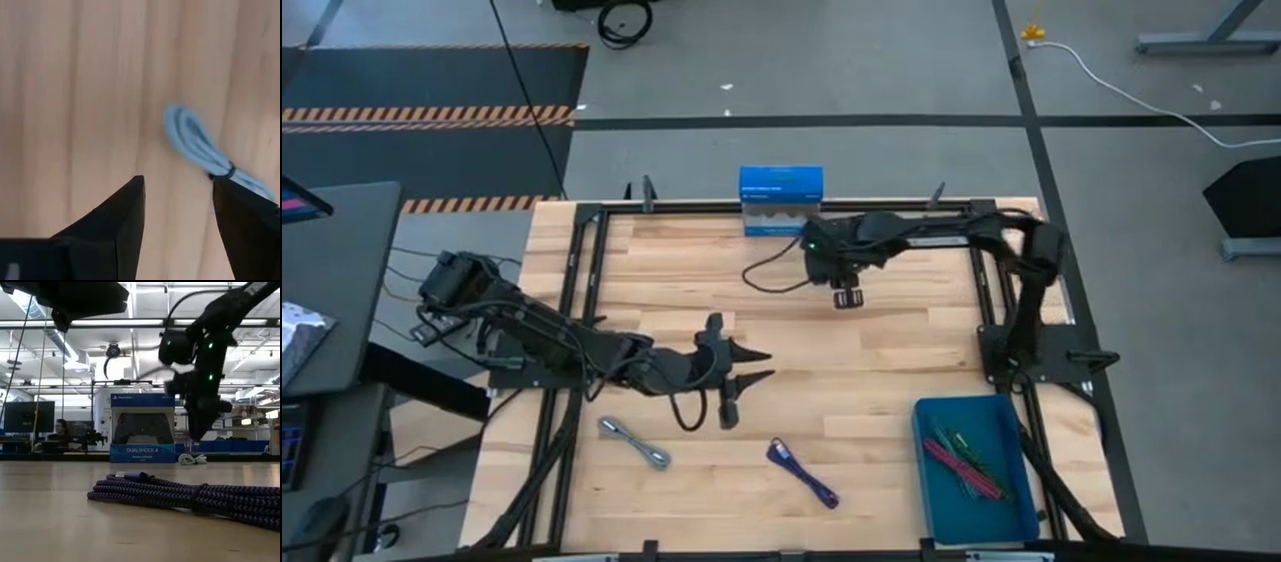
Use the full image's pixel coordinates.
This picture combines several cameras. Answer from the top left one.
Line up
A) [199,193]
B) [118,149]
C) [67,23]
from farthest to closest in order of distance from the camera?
[199,193], [118,149], [67,23]

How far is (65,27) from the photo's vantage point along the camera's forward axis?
0.136 metres

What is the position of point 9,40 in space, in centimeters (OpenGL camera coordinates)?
(-6.5, 5.0, -13.1)

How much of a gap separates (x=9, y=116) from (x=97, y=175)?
0.191ft

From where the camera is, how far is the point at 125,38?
144 millimetres

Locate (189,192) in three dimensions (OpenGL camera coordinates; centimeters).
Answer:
(3.5, -3.7, -17.6)

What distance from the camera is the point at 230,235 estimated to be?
0.084m

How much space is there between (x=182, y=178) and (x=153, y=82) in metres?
0.067

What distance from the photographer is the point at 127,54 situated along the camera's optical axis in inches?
5.76

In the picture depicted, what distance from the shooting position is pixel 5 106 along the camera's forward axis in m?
0.137

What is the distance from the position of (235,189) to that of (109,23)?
0.361 feet

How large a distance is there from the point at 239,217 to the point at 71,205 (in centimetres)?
10.9

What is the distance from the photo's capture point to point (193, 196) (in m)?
0.177

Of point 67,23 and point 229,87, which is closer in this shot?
point 67,23

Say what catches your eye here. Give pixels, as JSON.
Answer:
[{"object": "pale silver-blue cable", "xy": [211, 155]}]

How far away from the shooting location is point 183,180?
0.173 meters

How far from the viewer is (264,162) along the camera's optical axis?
18.7 centimetres
